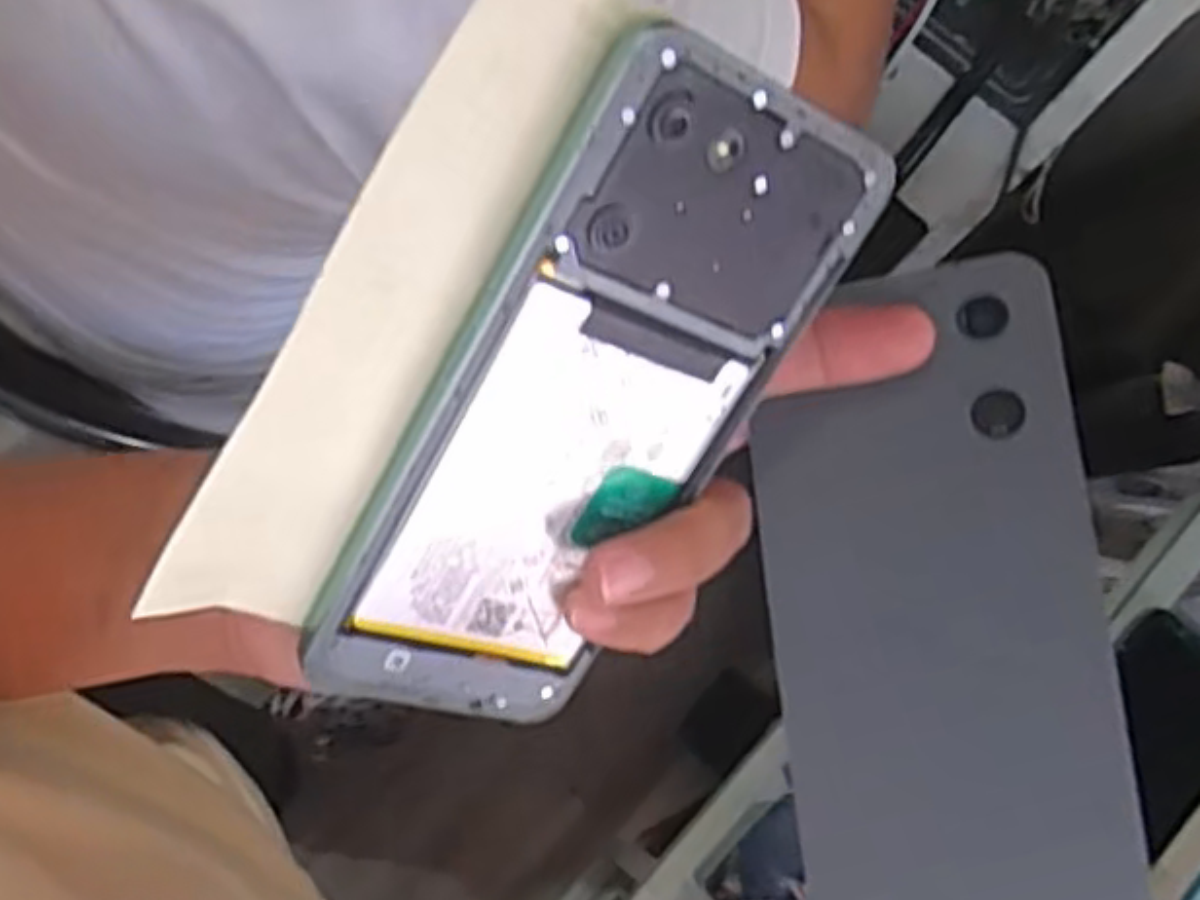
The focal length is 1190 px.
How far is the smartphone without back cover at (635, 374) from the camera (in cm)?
26.4
